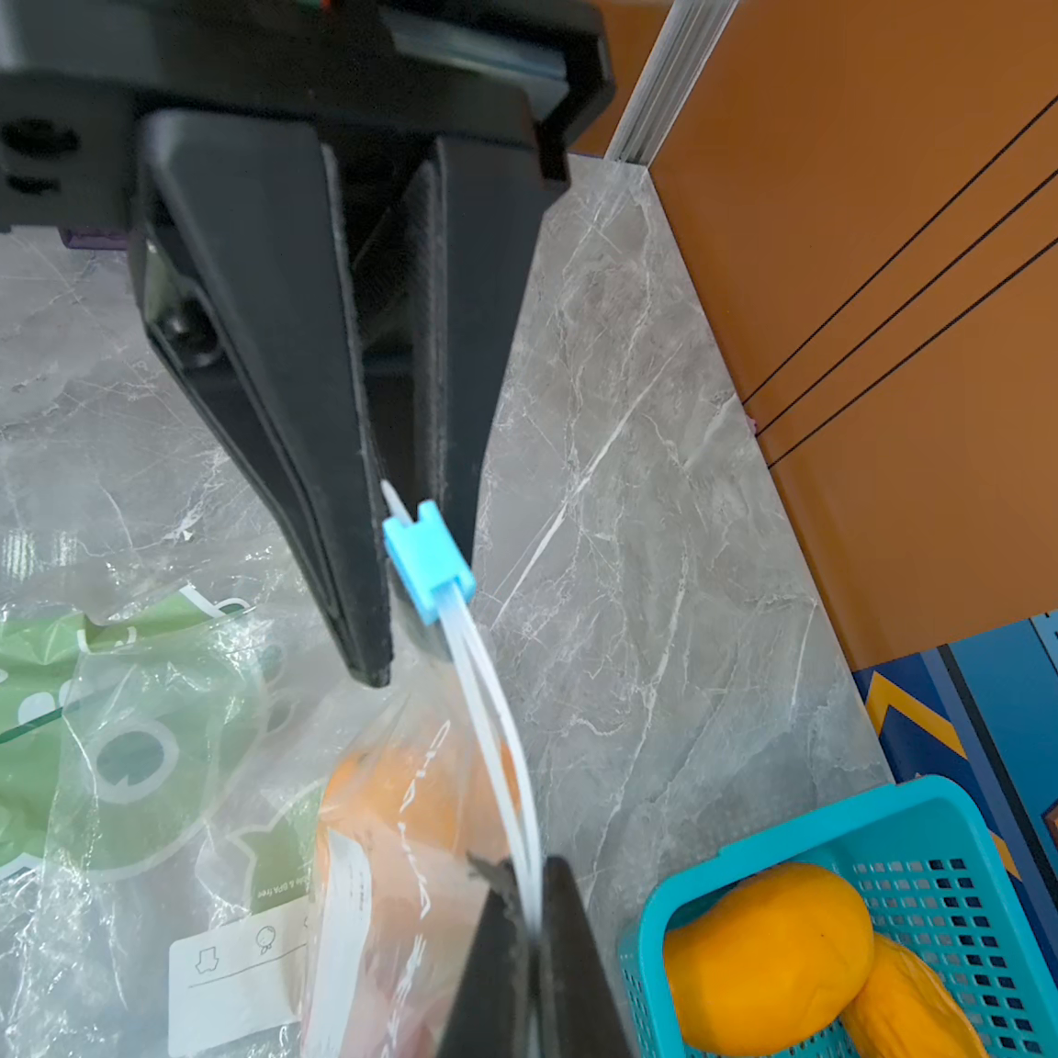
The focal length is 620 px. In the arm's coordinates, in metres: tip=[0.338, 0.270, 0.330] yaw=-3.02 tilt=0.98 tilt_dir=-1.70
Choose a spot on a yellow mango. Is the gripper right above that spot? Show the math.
Yellow mango: at (917, 1042)
Where the gripper would land: (343, 878)
Offset right in the picture ≈ 0.334 m
Offset up in the picture ≈ -0.077 m
Picture right, in the arm's axes = (cos(yaw), sin(yaw)) = (cos(-3.02), sin(-3.02)) = (-0.993, -0.121)
Picture up, in the arm's axes = (-sin(yaw), cos(yaw)) = (0.121, -0.993)
Move = offset right · picture right + offset up · picture up = 0.334 · (-0.993, -0.121) + (-0.077) · (0.121, -0.993) = (-0.341, 0.036) m
Target = tip + move = (0.338, 0.270) + (-0.341, 0.036) = (-0.003, 0.306) m
Distance to move = √((-0.341)² + 0.036²) = 0.343 m
Lined up (within 0.02 m)? 0.343 ≥ 0.02, so no
